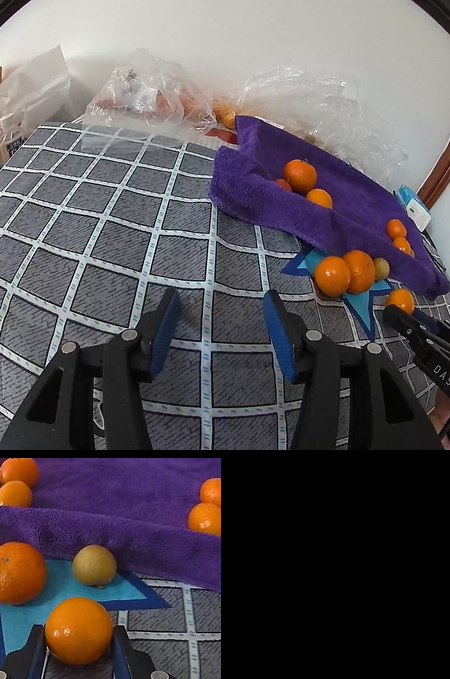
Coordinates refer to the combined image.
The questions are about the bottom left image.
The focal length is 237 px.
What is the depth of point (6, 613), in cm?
14.7
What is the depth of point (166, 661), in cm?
11.7
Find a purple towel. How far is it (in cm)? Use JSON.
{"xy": [112, 494], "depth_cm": 21.6}
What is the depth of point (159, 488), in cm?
22.0
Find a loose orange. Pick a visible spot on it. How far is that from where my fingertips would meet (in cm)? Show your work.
Where the fingertips would meet: pixel (80, 636), depth ≈ 12.9 cm
Loose orange: pixel (79, 630), depth ≈ 10.3 cm
Ahead = object depth - fingertip depth = 10.3 - 12.9 = -2.6 cm
Right of the fingertips ≈ -0.1 cm
Down from the fingertips ≈ -1.1 cm
Distance = √(ahead² + right² + down²) = √((-2.6)² + (-0.1)² + (-1.1)²) = 2.8 cm
